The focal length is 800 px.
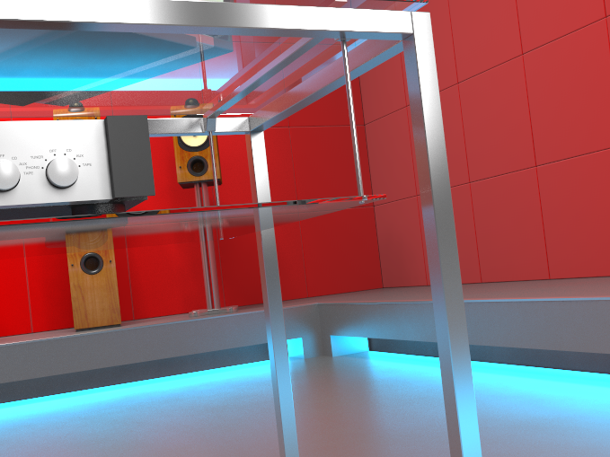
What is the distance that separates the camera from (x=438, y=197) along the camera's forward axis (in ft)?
2.79

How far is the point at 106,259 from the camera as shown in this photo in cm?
364

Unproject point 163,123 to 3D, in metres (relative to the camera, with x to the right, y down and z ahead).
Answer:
(-0.22, -0.17, 1.28)

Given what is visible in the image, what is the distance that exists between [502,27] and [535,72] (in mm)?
315

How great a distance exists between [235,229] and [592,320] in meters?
1.38

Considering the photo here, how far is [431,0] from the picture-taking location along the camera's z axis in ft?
13.5

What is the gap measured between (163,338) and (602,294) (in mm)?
1929

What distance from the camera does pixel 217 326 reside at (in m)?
3.56

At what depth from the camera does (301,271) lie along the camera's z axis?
460cm

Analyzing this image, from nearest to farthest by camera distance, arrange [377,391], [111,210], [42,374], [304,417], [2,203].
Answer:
[2,203], [111,210], [304,417], [377,391], [42,374]

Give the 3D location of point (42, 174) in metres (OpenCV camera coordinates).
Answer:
(-0.24, -0.05, 0.73)

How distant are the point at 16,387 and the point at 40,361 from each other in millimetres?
245

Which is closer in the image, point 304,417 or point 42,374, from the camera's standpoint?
point 304,417

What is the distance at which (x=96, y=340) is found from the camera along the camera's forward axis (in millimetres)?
3346

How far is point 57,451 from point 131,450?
25cm

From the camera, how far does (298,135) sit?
184 inches

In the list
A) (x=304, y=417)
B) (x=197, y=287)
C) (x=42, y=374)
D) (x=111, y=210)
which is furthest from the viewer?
(x=197, y=287)

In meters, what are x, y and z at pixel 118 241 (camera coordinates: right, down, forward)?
(-0.24, 0.02, 1.06)

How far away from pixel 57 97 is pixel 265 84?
0.29 m

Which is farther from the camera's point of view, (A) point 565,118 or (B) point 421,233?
(B) point 421,233

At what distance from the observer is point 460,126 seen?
395 centimetres

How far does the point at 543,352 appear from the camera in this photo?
2615 mm

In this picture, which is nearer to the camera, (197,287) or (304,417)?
(304,417)
